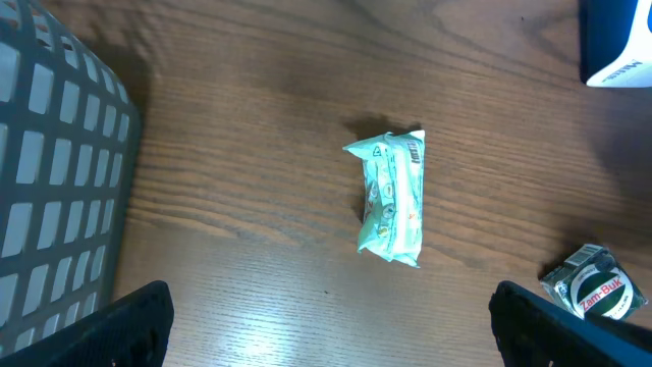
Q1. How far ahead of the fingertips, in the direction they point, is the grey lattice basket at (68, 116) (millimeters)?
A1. ~115 millimeters

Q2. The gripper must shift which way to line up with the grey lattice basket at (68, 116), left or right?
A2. left

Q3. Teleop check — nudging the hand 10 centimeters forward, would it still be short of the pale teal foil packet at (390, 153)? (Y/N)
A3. Y

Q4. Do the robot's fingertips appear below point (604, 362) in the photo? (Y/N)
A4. N

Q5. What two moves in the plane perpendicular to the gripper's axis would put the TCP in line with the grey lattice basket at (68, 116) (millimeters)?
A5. 148 millimeters to the left, 24 millimeters up

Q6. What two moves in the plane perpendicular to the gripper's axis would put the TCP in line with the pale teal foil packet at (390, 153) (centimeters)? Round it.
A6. 5 centimeters to the right, 3 centimeters down

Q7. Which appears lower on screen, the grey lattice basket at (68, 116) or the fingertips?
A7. the fingertips

